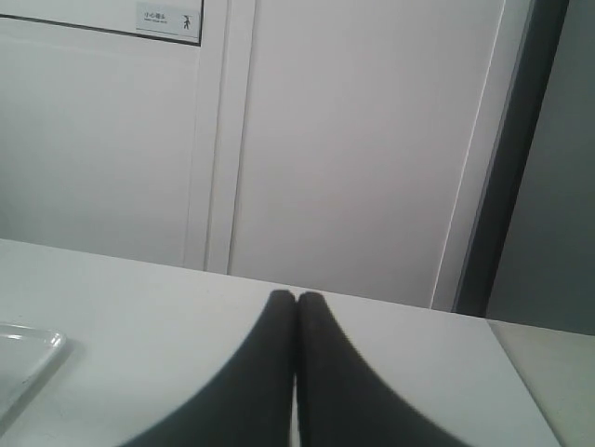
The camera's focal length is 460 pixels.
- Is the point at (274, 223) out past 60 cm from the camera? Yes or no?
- Yes.
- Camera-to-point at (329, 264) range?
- 124.0 cm.
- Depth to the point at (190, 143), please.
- 118.5 cm.
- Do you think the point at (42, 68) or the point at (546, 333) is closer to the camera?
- The point at (546, 333).
